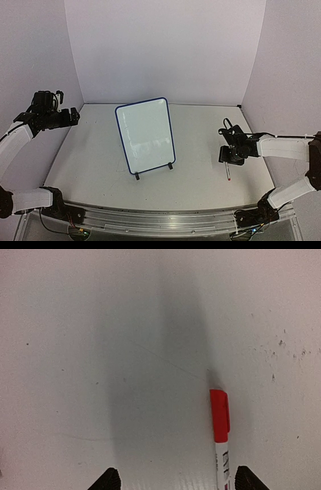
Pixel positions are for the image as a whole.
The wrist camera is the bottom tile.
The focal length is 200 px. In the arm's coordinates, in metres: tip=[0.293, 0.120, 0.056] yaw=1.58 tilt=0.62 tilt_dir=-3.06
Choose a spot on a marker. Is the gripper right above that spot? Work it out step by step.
Marker: at (221, 435)
Where the gripper would land: (184, 451)
Gap right in the image ≈ 0.030 m
Gap up in the image ≈ 0.013 m
Image right, in the arm's axes = (cos(yaw), sin(yaw)) = (cos(1.58), sin(1.58)) = (-0.009, 1.000)
Image up, in the arm's axes = (-sin(yaw), cos(yaw)) = (-1.000, -0.009)
Move = gap right × image right + gap up × image up = 0.030 × (-0.009, 1.000) + 0.013 × (-1.000, -0.009) = (-0.013, 0.030) m
Goal = tip + move = (0.293, 0.120) + (-0.013, 0.030) = (0.280, 0.150) m
Length of the move = √((-0.013)² + 0.030²) = 0.033 m
Lined up (within 0.02 m)? 0.033 ≥ 0.02, so no
